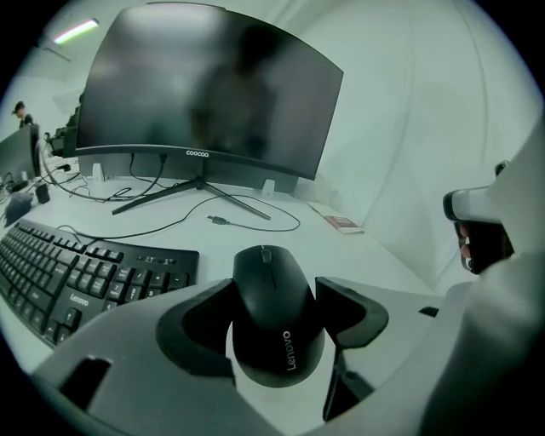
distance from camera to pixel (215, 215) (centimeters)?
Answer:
That's 24.3 cm.
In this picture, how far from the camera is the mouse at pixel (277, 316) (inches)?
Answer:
About 3.2 in from the camera.
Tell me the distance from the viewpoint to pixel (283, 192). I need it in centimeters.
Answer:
47.6 cm or so.
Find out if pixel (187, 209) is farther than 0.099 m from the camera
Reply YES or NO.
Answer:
YES.
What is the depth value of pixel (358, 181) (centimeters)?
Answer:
46.2 cm or so.
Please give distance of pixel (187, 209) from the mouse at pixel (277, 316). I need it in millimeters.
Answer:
They're about 248 mm apart.
